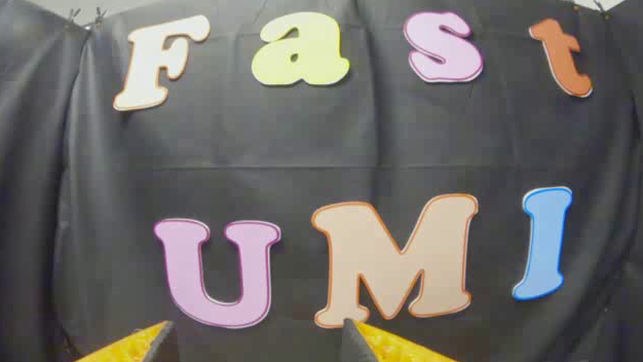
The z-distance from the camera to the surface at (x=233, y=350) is 66.6cm.
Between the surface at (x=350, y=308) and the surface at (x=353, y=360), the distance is 59.5cm.
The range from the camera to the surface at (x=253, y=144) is 71.9cm.
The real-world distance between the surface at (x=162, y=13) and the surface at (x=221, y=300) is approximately 91.5cm.
